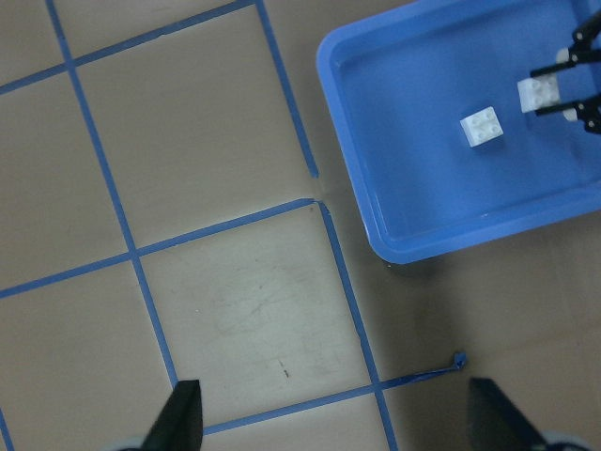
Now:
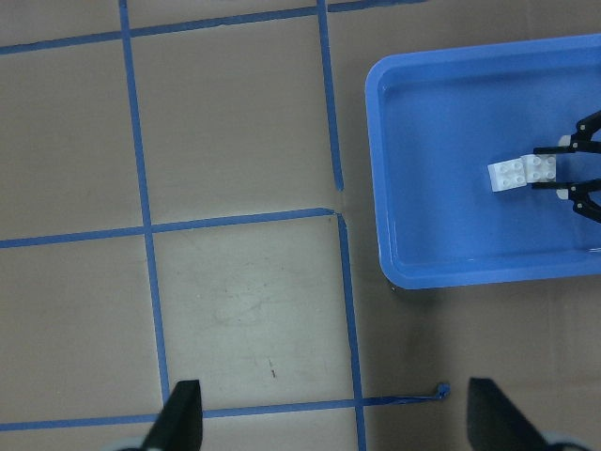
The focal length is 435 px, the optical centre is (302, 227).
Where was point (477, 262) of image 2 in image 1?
[469, 222]
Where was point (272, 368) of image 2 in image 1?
[284, 369]
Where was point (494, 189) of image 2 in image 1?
[471, 144]
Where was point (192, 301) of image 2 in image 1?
[191, 317]
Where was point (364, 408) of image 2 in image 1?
[384, 391]
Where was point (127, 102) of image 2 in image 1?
[86, 133]
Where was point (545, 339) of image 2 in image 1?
[555, 287]
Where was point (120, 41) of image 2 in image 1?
[66, 73]
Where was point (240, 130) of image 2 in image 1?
[203, 136]
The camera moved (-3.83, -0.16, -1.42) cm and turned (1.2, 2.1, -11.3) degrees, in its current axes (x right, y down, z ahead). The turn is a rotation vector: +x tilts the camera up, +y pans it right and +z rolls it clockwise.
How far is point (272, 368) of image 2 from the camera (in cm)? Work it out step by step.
Match in image 1: (284, 369)
Lens distortion: small
Without the rotation = (284, 369) rotated by (-1.2, -2.1, 11.3) degrees = (239, 372)
Shift in x = 239 - 272 = -33 px
Pixels from centre = 239 - 302 = -63 px
Depth = (focal length × move right - pixels from centre × move ahead) / shift = (435 × (-3.83) - (-63) × (-1.42)) / (-33) = (-1666.05 - 89.46) / (-33) = -1755.51 / (-33) = 53.2 cm
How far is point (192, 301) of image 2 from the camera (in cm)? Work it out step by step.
Match in image 1: (191, 317)
Lens distortion: small
Without the rotation = (191, 317) rotated by (-1.2, -2.1, 11.3) degrees = (157, 302)
Shift in x = 157 - 192 = -35 px
Pixels from centre = 157 - 302 = -145 px
Depth = (focal length × move right - pixels from centre × move ahead) / shift = (435 × (-3.83) - (-145) × (-1.42)) / (-35) = (-1666.05 - 205.9) / (-35) = -1871.95 / (-35) = 53.5 cm
